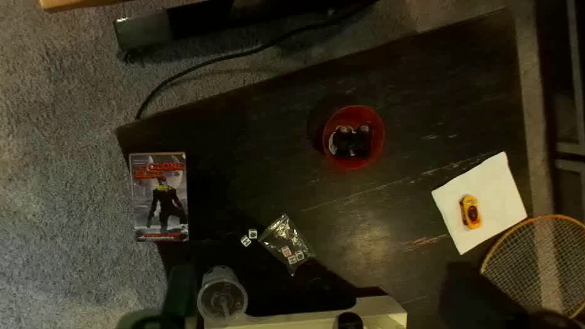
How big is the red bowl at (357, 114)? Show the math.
True span ≈ 11.8 cm
Opposite edges: (353, 106), (353, 168)
Span in pixels = 168 − 106 = 62 px
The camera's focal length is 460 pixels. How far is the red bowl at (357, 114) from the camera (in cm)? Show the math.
Distance from the camera = focal length × true span / span in pixels = 460 × 11.8 / 62 = 87.5 cm
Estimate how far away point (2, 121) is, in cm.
121.4
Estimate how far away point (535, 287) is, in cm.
102.8
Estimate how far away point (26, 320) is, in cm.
137.5
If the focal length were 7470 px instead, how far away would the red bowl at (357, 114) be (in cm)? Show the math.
Distance from the camera = focal length × true span / span in pixels = 7470 × 11.8 / 62 = 1421.7 cm
